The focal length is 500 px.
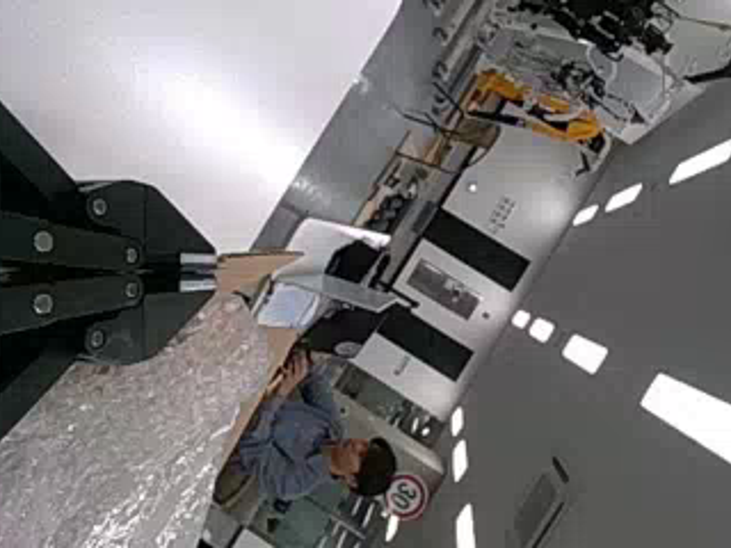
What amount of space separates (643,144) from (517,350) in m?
3.98

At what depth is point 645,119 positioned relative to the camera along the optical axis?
11.731 ft

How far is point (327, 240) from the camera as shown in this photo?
1318mm

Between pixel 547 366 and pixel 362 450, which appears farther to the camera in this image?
pixel 547 366

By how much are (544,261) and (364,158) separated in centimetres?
735.2

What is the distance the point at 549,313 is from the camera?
748.6cm

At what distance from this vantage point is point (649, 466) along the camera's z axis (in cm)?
288.5

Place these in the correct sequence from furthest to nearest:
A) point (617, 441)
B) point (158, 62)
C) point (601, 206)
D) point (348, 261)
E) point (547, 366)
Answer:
point (601, 206) → point (547, 366) → point (617, 441) → point (348, 261) → point (158, 62)

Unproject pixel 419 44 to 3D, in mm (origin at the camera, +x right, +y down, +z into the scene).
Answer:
(374, -1587, 3373)

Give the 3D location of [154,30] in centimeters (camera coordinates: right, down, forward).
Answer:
(-13.6, -15.8, 33.3)

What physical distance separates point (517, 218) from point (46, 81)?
34.704ft

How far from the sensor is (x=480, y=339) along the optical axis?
34.096ft

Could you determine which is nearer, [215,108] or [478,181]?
[215,108]

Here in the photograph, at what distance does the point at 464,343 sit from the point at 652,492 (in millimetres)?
7751

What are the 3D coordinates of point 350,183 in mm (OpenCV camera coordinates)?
(-108, -712, 3929)

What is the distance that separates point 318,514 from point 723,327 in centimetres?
972.0

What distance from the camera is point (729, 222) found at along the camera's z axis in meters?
3.66

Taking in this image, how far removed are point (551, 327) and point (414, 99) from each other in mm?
4339

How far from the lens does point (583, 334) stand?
5.48 metres

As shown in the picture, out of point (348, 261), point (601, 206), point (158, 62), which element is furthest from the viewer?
point (601, 206)

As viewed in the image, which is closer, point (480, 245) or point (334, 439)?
point (334, 439)

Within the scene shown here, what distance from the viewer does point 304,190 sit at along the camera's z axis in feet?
10.63

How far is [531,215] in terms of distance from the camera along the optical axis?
10178mm
